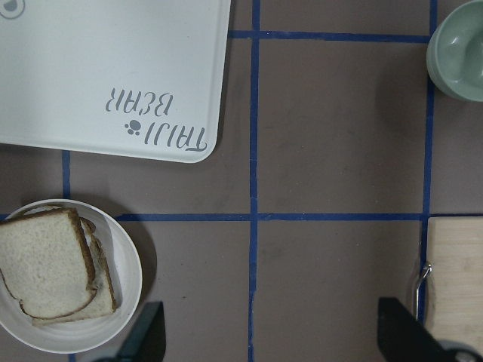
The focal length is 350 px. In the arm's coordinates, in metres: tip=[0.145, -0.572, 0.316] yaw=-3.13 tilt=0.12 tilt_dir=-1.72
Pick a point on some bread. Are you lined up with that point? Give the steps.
Bread: at (44, 239)
Where the gripper would land: (248, 225)
Error right in the image ≈ -0.246 m
Error up in the image ≈ -0.005 m
Image right, in the arm's axes = (cos(yaw), sin(yaw)) = (cos(-3.13), sin(-3.13)) = (-1.000, -0.012)
Image up, in the arm's axes = (-sin(yaw), cos(yaw)) = (0.012, -1.000)
Move = error right × image right + error up × image up = -0.246 × (-1.000, -0.012) + (-0.005) × (0.012, -1.000) = (0.246, 0.008) m
Target = tip + move = (0.145, -0.572) + (0.246, 0.008) = (0.391, -0.564) m
Distance to move = √(0.246² + 0.008²) = 0.246 m
Lined up (within 0.02 m)? 0.246 ≥ 0.02, so no
